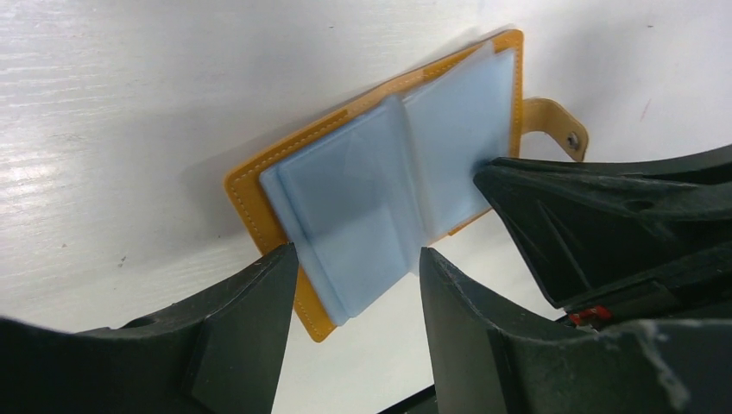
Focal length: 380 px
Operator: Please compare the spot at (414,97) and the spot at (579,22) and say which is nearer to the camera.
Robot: The spot at (414,97).
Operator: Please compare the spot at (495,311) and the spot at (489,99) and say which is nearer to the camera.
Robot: The spot at (495,311).
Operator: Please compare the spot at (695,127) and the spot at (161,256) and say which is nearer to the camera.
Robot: The spot at (161,256).
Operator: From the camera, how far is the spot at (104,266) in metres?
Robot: 0.14 m.
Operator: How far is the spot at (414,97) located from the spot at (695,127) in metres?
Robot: 0.32 m.
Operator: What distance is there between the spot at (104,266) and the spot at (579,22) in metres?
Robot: 0.26 m.
